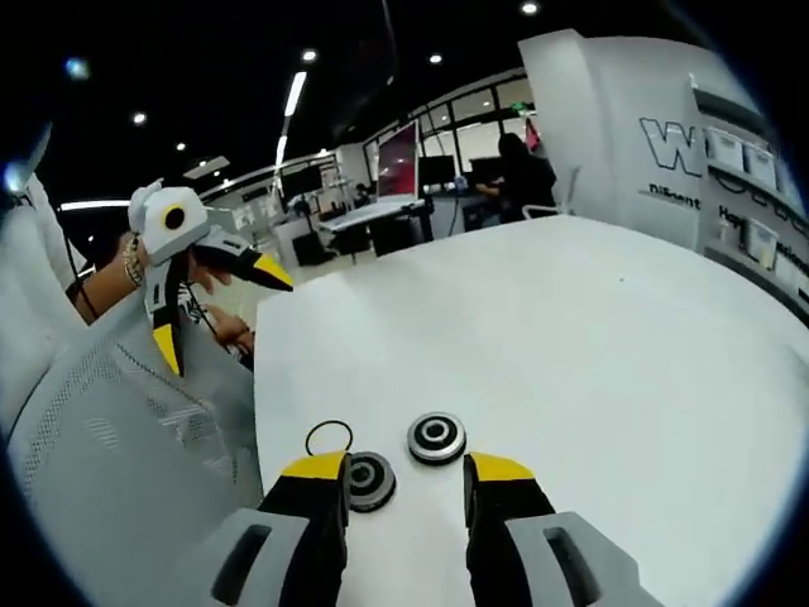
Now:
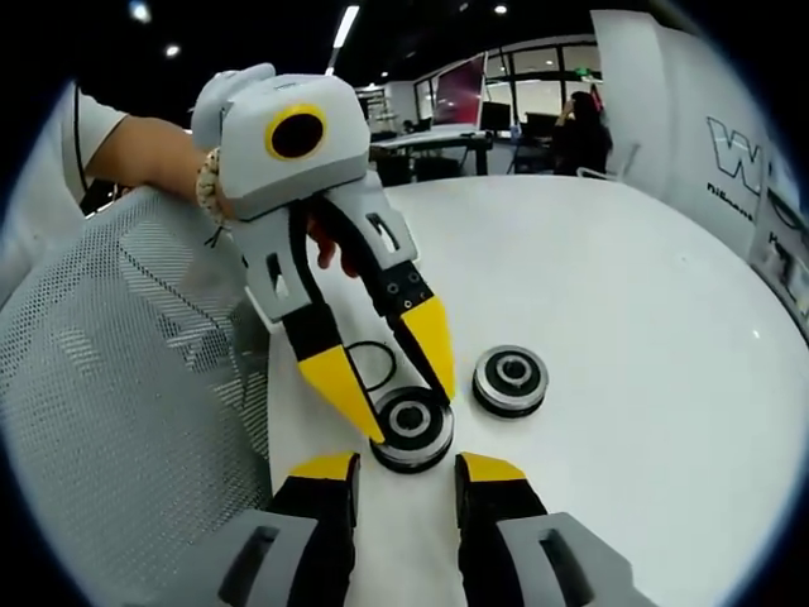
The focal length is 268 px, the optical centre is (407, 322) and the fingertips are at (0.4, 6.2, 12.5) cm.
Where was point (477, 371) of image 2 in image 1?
[409, 436]
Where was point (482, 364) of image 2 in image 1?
[412, 431]
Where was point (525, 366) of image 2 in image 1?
[443, 426]
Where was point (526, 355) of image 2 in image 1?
[445, 418]
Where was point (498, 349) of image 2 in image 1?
[425, 416]
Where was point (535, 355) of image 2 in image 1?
[454, 416]
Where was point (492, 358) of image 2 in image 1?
[418, 425]
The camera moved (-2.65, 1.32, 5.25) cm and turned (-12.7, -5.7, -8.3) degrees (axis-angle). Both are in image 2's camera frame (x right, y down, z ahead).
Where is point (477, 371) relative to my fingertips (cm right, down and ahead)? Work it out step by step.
Match in image 1: (409, 436)
Lens distortion: small
Corrected for the turn = (409, 436) rotated by (12.7, 5.7, 8.3) degrees = (423, 372)
Disparity in x = 423 - 477 = -54 px
Pixels from centre = 423 - 407 = 16 px
Depth = (focal length * move right - pixels from centre * move ahead) / disparity = (268 * (-2.65) - 16 * 5.25) / (-54) = (-710.2 - 84) / (-54) = -794.2 / (-54) = 14.7 cm
Right of the camera = (x - centre x) * depth / focal length = (477 - 407) * 14.7 / 268 = 3.8 cm
Down from the camera = (y - centre y) * depth / focal length = (371 - 322) * 14.7 / 268 = 2.7 cm
From the fingertips = (right, down, depth) - fingertips = (3.8, 2.7, 14.7) - (0.4, 6.2, 12.5) = (3.4, -3.5, 2.2) cm
Between the fingers? no
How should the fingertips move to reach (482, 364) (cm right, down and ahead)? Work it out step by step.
Match in image 1: (412, 431)
Lens distortion: small
Corrected for the turn = (412, 431) rotated by (12.7, 5.7, 8.3) degrees = (427, 368)
Disparity in x = 427 - 482 = -55 px
Pixels from centre = 427 - 407 = 20 px
Depth = (focal length * move right - pixels from centre * move ahead) / disparity = (268 * (-2.65) - 20 * 5.25) / (-55) = (-710.2 - 105) / (-55) = -815.2 / (-55) = 14.8 cm
Right of the camera: about 4.3 cm
Down from the camera: about 2.4 cm
From the fingertips = (right, down, depth) - fingertips = (4.3, 2.4, 14.8) - (0.4, 6.2, 12.5) = (3.9, -3.8, 2.3) cm
Between the fingers? no
